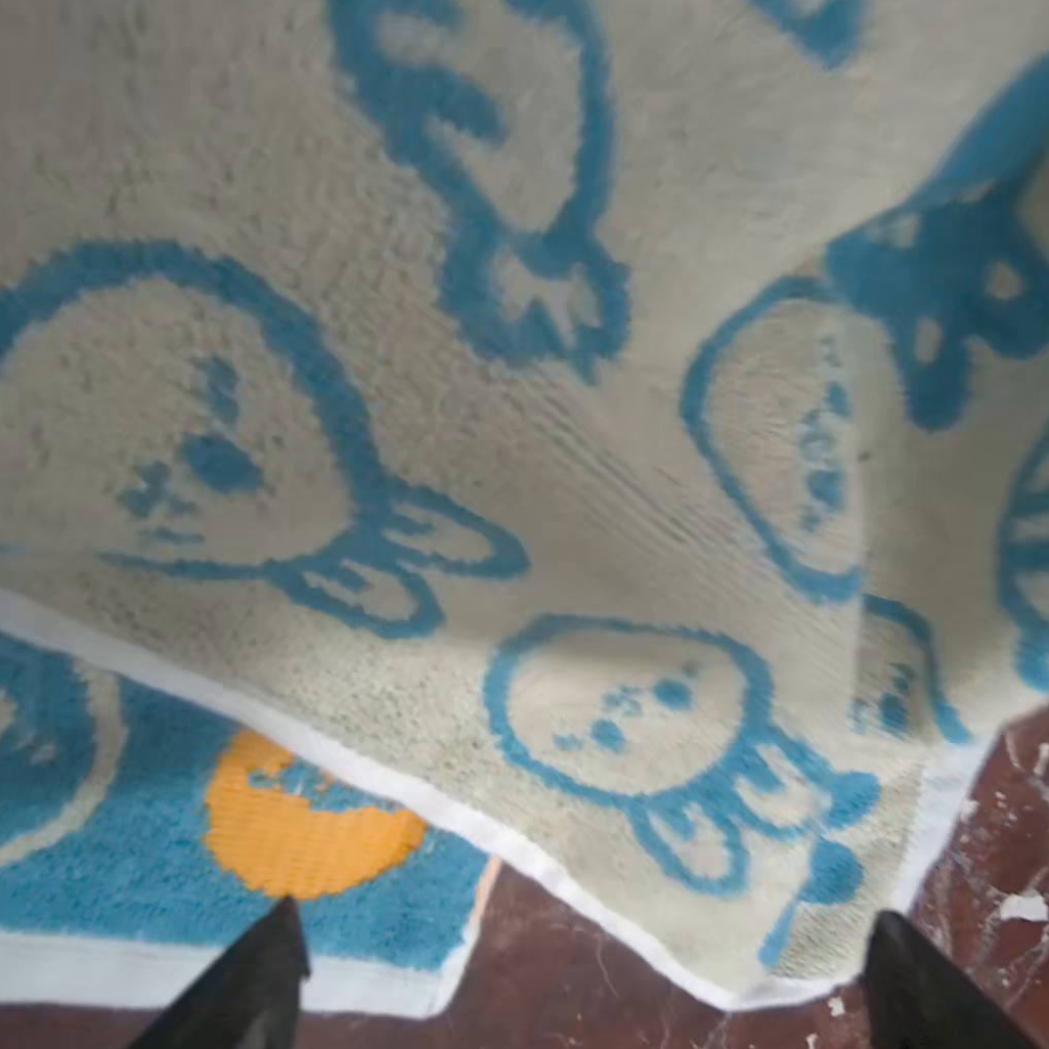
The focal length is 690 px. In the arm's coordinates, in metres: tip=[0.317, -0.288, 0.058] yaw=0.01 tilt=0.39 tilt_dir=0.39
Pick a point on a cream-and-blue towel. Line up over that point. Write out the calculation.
Cream-and-blue towel: pixel (345, 373)
Where the gripper would land: (498, 785)
Error right in the picture ≈ -0.019 m
Error up in the picture ≈ 0.071 m
Picture right, in the arm's axes = (cos(yaw), sin(yaw)) = (cos(0.01), sin(0.01)) = (1.000, 0.010)
Picture up, in the arm's axes = (-sin(yaw), cos(yaw)) = (-0.010, 1.000)
Move = error right · picture right + error up · picture up = -0.019 · (1.000, 0.010) + 0.071 · (-0.010, 1.000) = (-0.020, 0.071) m
New position = tip + move = (0.317, -0.288) + (-0.020, 0.071) = (0.297, -0.217) m
Distance to move = √((-0.020)² + 0.071²) = 0.074 m
Lined up to begin with (within 0.02 m)? 0.074 ≥ 0.02, so no
